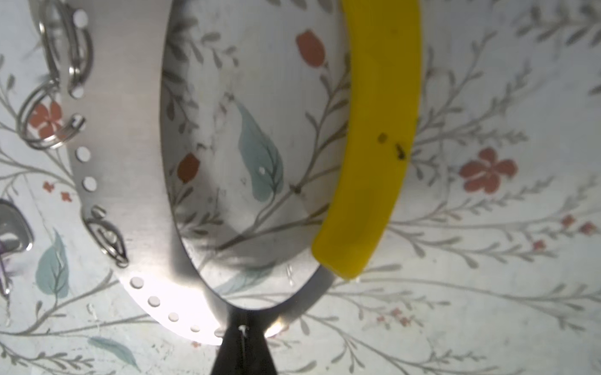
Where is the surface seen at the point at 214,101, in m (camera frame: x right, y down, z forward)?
(-0.026, -0.024, 0.083)

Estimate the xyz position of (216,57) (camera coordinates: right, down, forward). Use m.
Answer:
(-0.024, -0.035, 0.078)

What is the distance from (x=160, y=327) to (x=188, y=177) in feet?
0.226

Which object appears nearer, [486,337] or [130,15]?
[130,15]

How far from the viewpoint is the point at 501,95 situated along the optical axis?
91 millimetres

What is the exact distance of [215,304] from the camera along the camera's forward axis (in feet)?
0.351

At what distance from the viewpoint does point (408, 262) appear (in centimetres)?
11.1

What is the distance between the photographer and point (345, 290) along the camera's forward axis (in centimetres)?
11.4

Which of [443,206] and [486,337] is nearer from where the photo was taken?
[443,206]

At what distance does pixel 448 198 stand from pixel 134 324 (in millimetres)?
130

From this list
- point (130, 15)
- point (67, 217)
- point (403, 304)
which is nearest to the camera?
point (130, 15)

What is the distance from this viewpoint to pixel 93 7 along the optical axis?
0.067 m

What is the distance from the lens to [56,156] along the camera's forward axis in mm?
83

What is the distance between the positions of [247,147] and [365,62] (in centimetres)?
4.0

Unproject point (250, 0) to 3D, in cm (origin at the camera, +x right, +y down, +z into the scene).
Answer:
(-1.4, -4.7, 7.4)

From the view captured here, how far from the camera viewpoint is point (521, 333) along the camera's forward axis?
12.8 centimetres

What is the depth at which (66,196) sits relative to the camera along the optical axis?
0.292ft

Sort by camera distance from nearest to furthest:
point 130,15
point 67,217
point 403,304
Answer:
point 130,15 → point 67,217 → point 403,304

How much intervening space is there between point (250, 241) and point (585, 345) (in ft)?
0.429

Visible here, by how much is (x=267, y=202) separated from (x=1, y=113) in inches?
3.63

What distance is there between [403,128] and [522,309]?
0.284 ft

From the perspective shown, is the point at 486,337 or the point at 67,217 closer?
the point at 67,217

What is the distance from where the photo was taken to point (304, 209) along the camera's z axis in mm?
100
